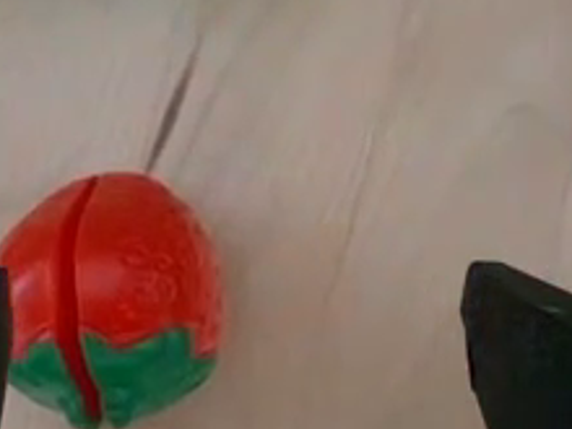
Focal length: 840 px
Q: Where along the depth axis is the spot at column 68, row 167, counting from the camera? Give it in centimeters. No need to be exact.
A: ~18 cm
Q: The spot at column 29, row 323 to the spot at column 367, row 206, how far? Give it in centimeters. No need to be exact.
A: ~8 cm
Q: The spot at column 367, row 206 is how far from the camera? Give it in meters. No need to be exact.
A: ~0.18 m
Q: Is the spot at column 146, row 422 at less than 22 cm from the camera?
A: yes
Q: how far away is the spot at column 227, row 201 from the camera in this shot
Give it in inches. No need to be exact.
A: ~7 in
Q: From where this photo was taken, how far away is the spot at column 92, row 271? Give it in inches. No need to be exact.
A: ~5 in
